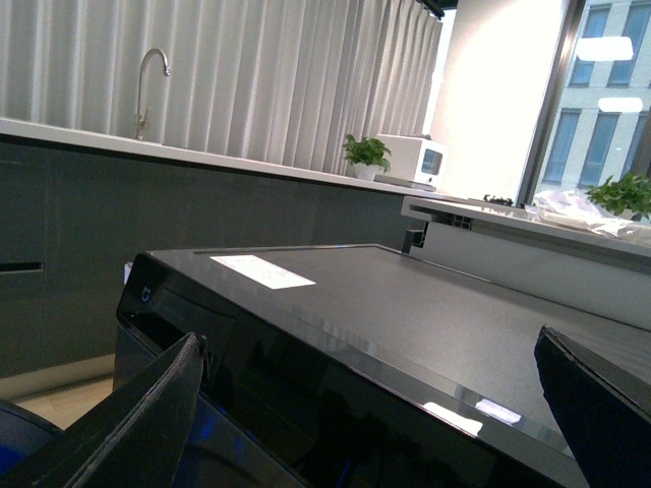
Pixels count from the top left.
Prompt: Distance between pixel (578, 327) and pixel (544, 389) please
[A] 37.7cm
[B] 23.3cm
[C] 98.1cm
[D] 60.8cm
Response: [D]

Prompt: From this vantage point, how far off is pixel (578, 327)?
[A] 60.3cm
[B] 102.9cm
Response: [A]

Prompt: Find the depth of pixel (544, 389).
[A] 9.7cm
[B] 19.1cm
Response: [A]

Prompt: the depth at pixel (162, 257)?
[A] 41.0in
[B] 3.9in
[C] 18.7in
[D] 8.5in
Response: [C]

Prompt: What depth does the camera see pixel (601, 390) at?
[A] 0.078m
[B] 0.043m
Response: [A]

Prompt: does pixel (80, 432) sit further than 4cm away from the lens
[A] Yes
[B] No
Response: [A]

